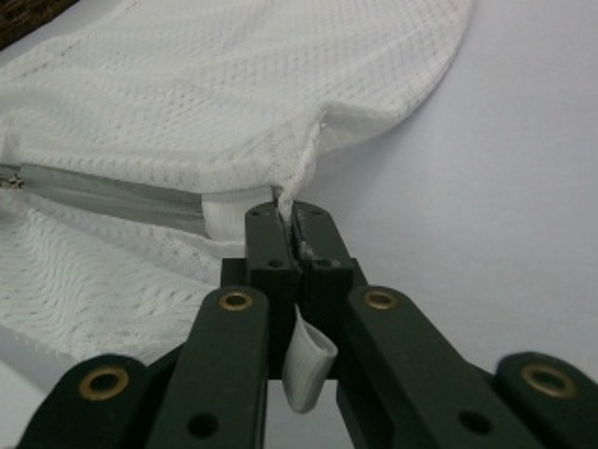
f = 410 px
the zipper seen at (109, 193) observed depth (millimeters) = 169
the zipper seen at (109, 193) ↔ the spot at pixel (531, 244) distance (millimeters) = 167
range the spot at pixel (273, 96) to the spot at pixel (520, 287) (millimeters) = 144
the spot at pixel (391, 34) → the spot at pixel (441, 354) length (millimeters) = 227
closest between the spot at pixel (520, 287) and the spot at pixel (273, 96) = spot at pixel (520, 287)
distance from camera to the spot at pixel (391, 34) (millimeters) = 244
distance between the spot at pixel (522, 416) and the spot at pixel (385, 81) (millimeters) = 190
